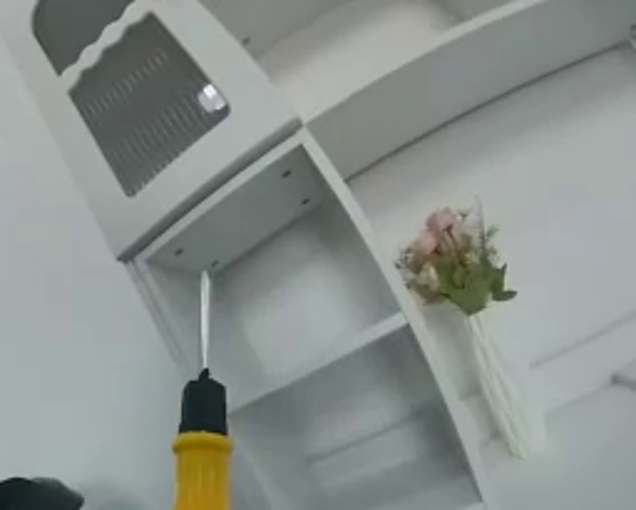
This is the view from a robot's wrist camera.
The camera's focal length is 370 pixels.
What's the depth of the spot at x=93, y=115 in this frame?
0.538 m.
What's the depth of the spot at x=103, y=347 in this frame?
0.759 m.
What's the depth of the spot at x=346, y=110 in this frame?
0.508 m.
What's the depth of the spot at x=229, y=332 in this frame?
0.626 m.
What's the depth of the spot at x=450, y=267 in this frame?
0.526 m.
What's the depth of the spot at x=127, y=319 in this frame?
0.756 m.
